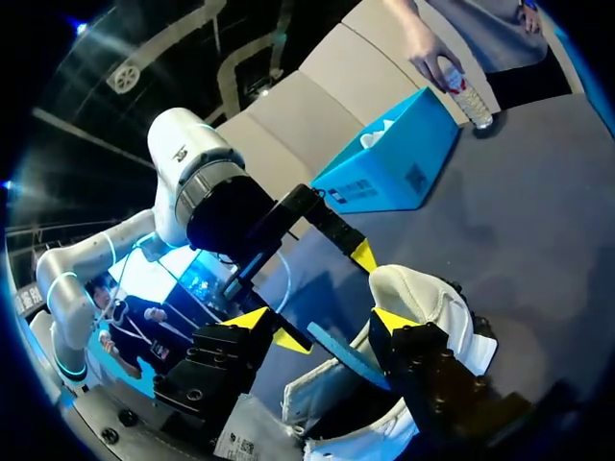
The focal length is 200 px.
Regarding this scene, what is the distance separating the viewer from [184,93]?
2666 mm

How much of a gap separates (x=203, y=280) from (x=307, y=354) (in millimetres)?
2006

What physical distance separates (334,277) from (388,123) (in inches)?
17.82

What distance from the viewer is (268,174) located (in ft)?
5.73

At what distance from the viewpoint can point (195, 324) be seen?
1.51 meters

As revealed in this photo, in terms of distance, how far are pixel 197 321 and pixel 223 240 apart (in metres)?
1.94

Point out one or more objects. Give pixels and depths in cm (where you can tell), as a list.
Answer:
- shoe [433, 297]: 9.8 cm
- blue insole [342, 353]

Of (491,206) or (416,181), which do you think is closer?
(491,206)

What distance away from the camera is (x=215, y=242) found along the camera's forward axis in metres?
0.14

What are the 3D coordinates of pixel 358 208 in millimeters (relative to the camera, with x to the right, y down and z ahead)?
(99, -72, 524)

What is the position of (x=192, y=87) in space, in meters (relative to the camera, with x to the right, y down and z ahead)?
(-2.697, -3.114, 2.721)

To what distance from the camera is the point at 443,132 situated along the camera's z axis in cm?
35.3

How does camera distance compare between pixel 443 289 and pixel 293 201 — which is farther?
pixel 293 201

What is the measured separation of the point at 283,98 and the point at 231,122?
62.5 cm

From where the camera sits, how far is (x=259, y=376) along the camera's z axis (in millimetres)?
335

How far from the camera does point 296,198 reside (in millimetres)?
172

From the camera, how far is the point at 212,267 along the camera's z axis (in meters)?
1.88

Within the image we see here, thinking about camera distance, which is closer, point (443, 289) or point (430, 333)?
point (430, 333)
